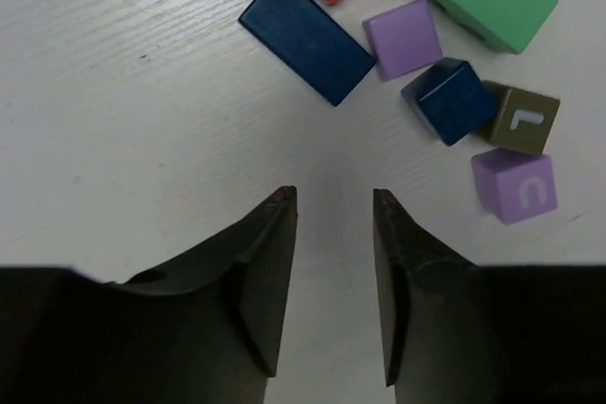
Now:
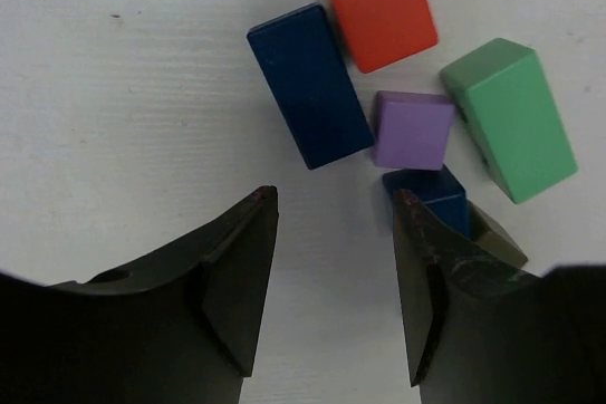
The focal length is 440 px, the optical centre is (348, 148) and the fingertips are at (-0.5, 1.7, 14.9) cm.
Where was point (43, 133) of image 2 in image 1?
[131, 171]
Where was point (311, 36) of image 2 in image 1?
out of view
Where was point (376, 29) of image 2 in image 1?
out of view
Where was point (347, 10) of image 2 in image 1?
out of view
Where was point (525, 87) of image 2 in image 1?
out of view
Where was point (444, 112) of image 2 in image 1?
[420, 8]
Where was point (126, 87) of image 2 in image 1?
[173, 109]
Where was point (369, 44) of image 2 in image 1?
out of view
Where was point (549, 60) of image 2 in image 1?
out of view
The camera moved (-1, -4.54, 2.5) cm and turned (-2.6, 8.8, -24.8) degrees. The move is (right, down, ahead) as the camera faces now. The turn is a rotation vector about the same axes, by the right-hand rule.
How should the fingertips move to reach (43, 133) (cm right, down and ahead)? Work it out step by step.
Same point in image 1: (131, 171)
Lens distortion: small
With the camera's turn undone = (131, 171) rotated by (2.6, -8.8, 24.8) degrees = (57, 35)
Shift in y = 35 - 133 = -98 px
Pixels from centre = 35 - 148 = -113 px
Depth = (focal length · move down - pixels from centre · move ahead) / shift = (440 · (-4.54) - (-113) · 2.5) / (-98) = (-1997.6 - (-282.5)) / (-98) = -1715.1 / (-98) = 17.5 cm
Right of the camera ≈ -12.3 cm
Down from the camera ≈ -0.6 cm
Offset = (right, down, depth) - fingertips = (-12.3, -0.6, 17.5) - (-0.5, 1.7, 14.9) = (-11.8, -2.3, 2.6) cm
Is that point where the fingertips would close? no
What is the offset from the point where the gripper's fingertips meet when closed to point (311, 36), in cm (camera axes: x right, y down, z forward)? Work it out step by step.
Same point in image 1: out of view, so can't triangulate
Depth by eye ≈ 15.9 cm
Right of the camera = (x - centre x) · depth / focal length = (311 - 348) · 15.9 / 440 = -1.3 cm
Down from the camera = (y - centre y) · depth / focal length = (36 - 148) · 15.9 / 440 = -4.0 cm
Offset = (right, down, depth) - fingertips = (-1.3, -4.0, 15.9) - (-0.5, 1.7, 14.9) = (-0.8, -5.7, 1.0) cm
Is that point where the fingertips would close? no
